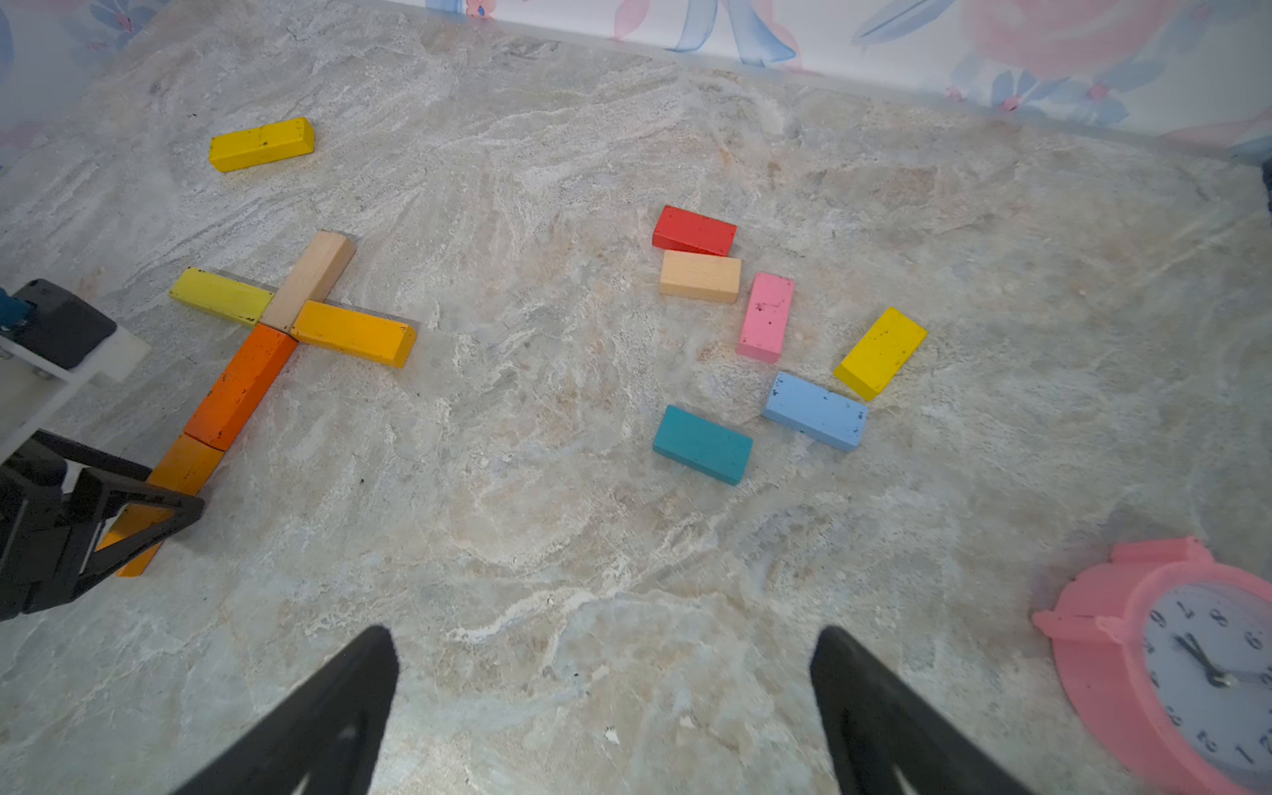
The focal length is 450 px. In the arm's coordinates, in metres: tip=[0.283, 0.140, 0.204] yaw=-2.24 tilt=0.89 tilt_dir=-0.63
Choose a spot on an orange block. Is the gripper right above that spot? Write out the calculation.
Orange block: pixel (242, 387)
Where the gripper would land: (626, 627)
Offset right in the picture: about -0.279 m
Offset up in the picture: about 0.146 m
Picture right, in the arm's axes = (cos(yaw), sin(yaw)) = (cos(-2.24), sin(-2.24)) = (-0.620, -0.784)
Picture up, in the arm's axes = (-sin(yaw), cos(yaw)) = (0.784, -0.620)
Move = offset right * picture right + offset up * picture up = -0.279 * (-0.620, -0.784) + 0.146 * (0.784, -0.620) = (0.287, 0.128) m
Goal = tip + move = (0.283, 0.140) + (0.287, 0.128) = (0.570, 0.268) m
Distance to move = sqrt(0.287^2 + 0.128^2) = 0.314 m
Lined up (within 0.02 m)? 0.314 >= 0.02, so no
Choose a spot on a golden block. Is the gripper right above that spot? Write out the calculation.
Golden block: pixel (354, 332)
Where the gripper would land: (626, 627)
Offset right in the picture: about -0.202 m
Offset up in the picture: about 0.186 m
Picture right, in the arm's axes = (cos(yaw), sin(yaw)) = (cos(-2.24), sin(-2.24)) = (-0.620, -0.784)
Picture up, in the arm's axes = (-sin(yaw), cos(yaw)) = (0.784, -0.620)
Move = offset right * picture right + offset up * picture up = -0.202 * (-0.620, -0.784) + 0.186 * (0.784, -0.620) = (0.271, 0.043) m
Goal = tip + move = (0.283, 0.140) + (0.271, 0.043) = (0.554, 0.183) m
Distance to move = sqrt(0.271^2 + 0.043^2) = 0.274 m
Lined up (within 0.02 m)? 0.274 >= 0.02, so no
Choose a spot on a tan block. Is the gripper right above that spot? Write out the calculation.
Tan block: pixel (310, 277)
Where the gripper would land: (626, 627)
Offset right in the picture: about -0.250 m
Offset up in the picture: about 0.234 m
Picture right, in the arm's axes = (cos(yaw), sin(yaw)) = (cos(-2.24), sin(-2.24)) = (-0.620, -0.784)
Picture up, in the arm's axes = (-sin(yaw), cos(yaw)) = (0.784, -0.620)
Move = offset right * picture right + offset up * picture up = -0.250 * (-0.620, -0.784) + 0.234 * (0.784, -0.620) = (0.338, 0.051) m
Goal = tip + move = (0.283, 0.140) + (0.338, 0.051) = (0.621, 0.191) m
Distance to move = sqrt(0.338^2 + 0.051^2) = 0.342 m
Lined up (within 0.02 m)? 0.342 >= 0.02, so no
